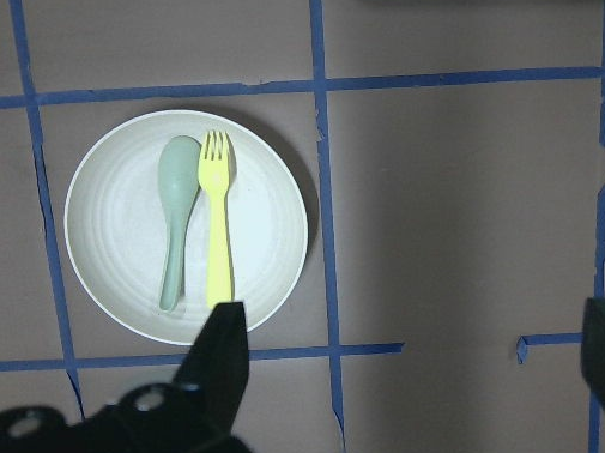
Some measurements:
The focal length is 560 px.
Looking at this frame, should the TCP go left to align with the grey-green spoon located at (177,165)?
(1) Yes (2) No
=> (1) Yes
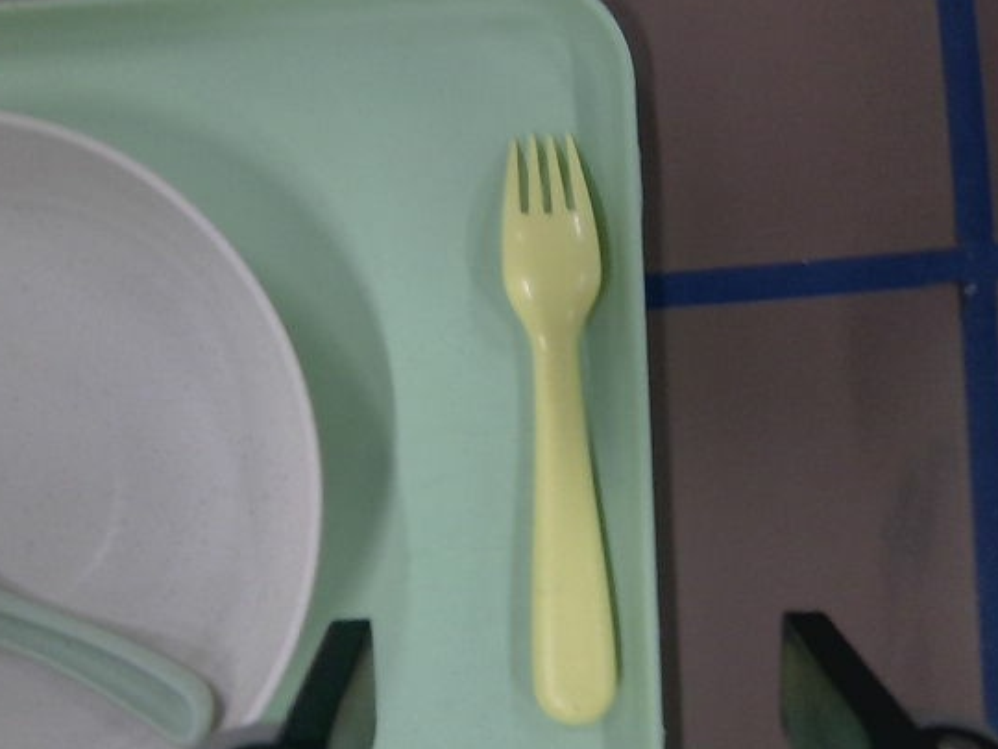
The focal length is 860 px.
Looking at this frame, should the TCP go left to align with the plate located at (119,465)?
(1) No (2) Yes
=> (2) Yes
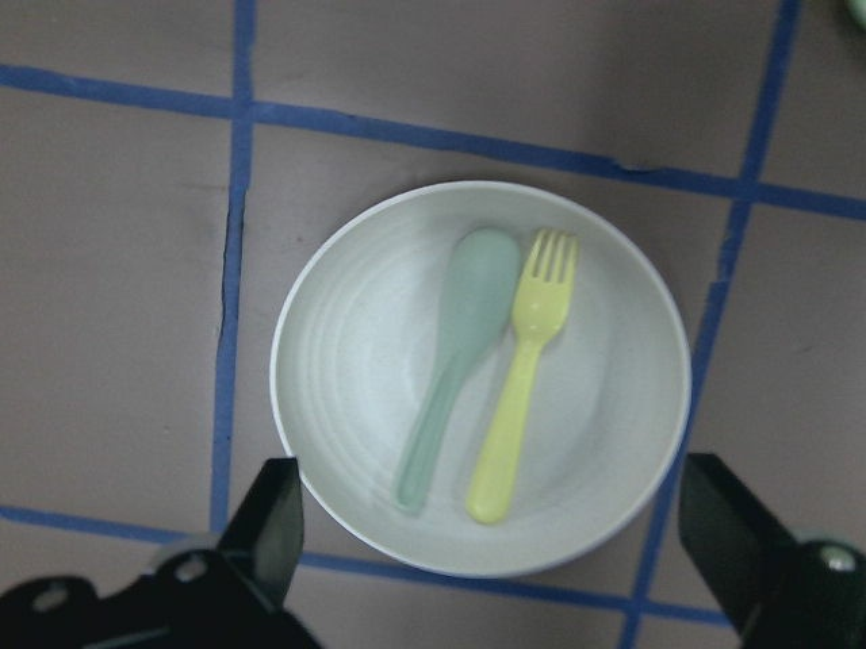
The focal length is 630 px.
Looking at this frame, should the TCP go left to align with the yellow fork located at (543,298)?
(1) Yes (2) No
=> (2) No
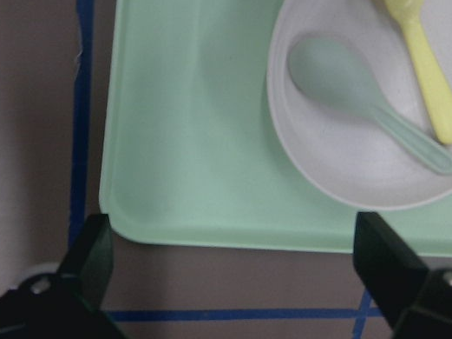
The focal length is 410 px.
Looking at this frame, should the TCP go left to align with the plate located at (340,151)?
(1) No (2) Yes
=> (1) No
